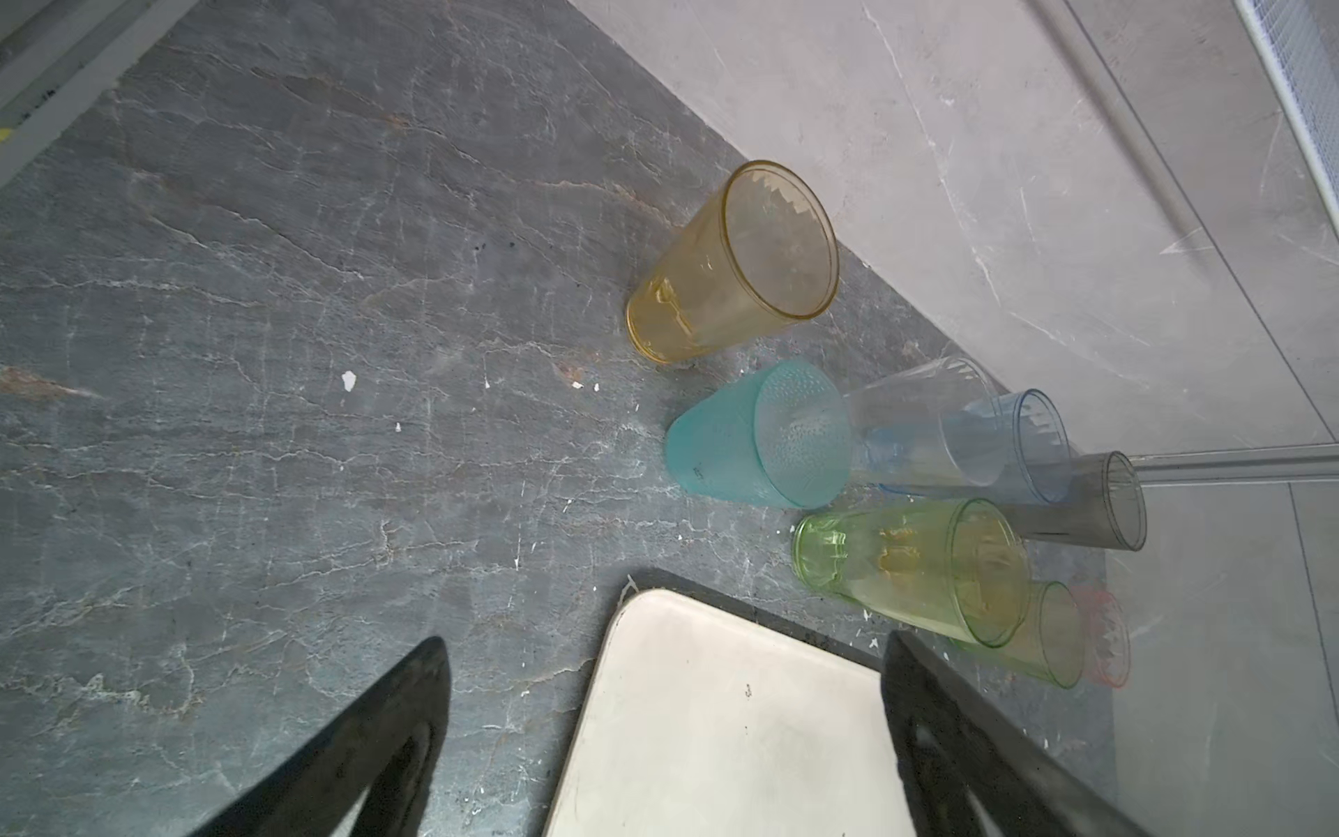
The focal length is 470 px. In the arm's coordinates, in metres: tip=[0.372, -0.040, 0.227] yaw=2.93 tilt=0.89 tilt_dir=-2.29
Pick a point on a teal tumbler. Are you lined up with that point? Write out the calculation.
Teal tumbler: pixel (760, 446)
Where the gripper would land if lowered vertically: (479, 586)
Error right in the picture ~ 0.114 m
Error up in the picture ~ 0.069 m
Picture right, in the arm's axes = (cos(yaw), sin(yaw)) = (cos(2.93), sin(2.93)) = (-0.978, 0.210)
Picture up, in the arm's axes = (-sin(yaw), cos(yaw)) = (-0.210, -0.978)
Move = error right * picture right + error up * picture up = 0.114 * (-0.978, 0.210) + 0.069 * (-0.210, -0.978) = (-0.126, -0.044) m
Goal = tip + move = (0.372, -0.040) + (-0.126, -0.044) = (0.246, -0.084) m
Distance to move = sqrt((-0.126)**2 + (-0.044)**2) = 0.133 m
Lined up (within 0.02 m)? 0.133 >= 0.02, so no
